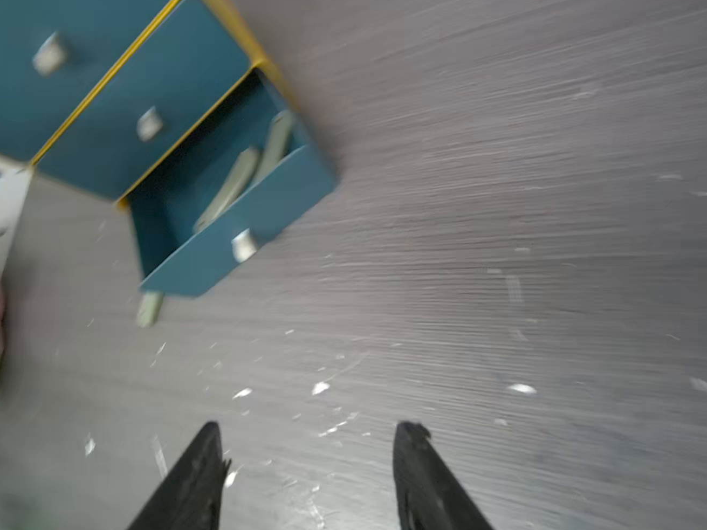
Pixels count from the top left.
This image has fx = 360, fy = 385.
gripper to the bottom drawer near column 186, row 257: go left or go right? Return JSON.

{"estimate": "left"}

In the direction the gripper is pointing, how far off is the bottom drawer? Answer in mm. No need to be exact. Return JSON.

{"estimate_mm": 204}

